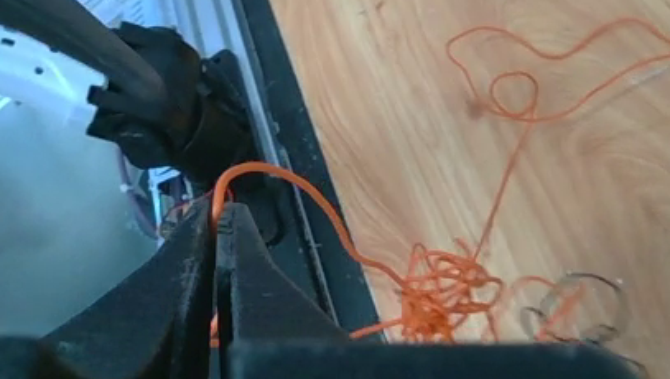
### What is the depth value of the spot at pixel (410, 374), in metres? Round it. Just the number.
0.03

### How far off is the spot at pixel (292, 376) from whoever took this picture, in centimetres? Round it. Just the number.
3

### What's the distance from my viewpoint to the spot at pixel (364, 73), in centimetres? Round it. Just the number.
55

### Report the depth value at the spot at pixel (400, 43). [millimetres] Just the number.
540

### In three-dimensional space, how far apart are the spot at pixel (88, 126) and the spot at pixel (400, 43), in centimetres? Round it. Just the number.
24

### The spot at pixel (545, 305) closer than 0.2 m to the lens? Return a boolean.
False

